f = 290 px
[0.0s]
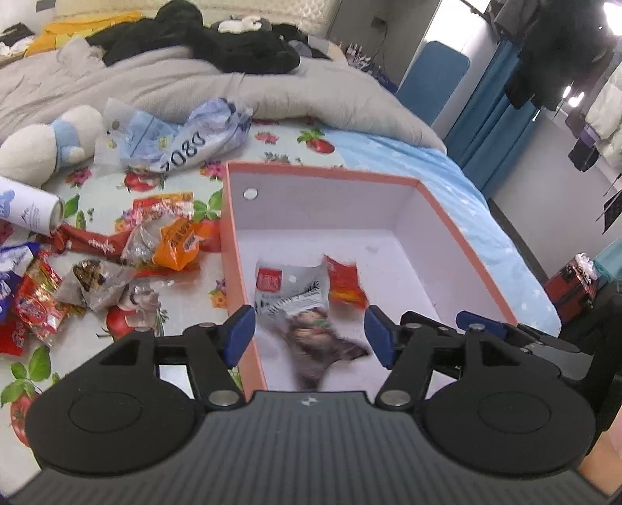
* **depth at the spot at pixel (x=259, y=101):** 59.7 centimetres
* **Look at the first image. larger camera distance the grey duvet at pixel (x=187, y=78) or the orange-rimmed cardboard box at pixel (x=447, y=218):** the grey duvet
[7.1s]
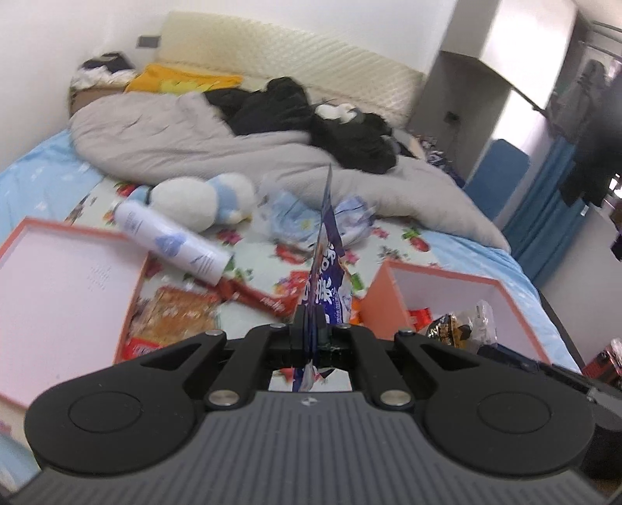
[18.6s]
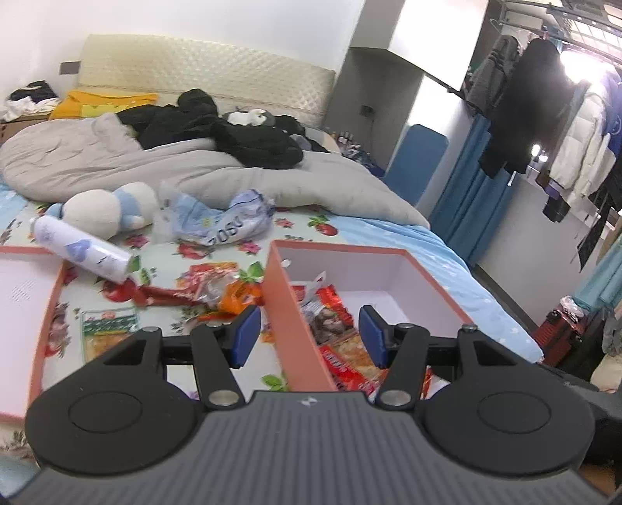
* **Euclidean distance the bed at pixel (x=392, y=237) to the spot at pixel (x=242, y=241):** 51.0 centimetres
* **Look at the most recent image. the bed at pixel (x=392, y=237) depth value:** 93.9 centimetres
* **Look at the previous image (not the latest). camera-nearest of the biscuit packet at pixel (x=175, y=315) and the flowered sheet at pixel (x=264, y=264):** the biscuit packet
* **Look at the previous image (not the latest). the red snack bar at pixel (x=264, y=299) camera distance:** 45.3 centimetres
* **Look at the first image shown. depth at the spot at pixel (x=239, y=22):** 109.3 centimetres
